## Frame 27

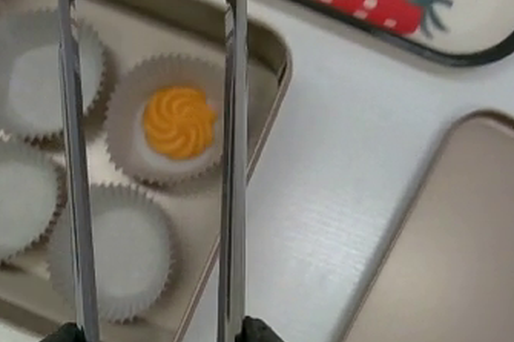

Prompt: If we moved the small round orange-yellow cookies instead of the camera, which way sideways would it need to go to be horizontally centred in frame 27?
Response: right

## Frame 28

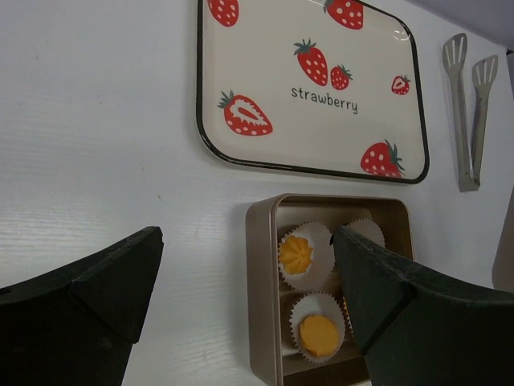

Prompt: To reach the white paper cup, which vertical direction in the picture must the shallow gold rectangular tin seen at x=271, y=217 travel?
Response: down

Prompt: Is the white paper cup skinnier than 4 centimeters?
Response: no

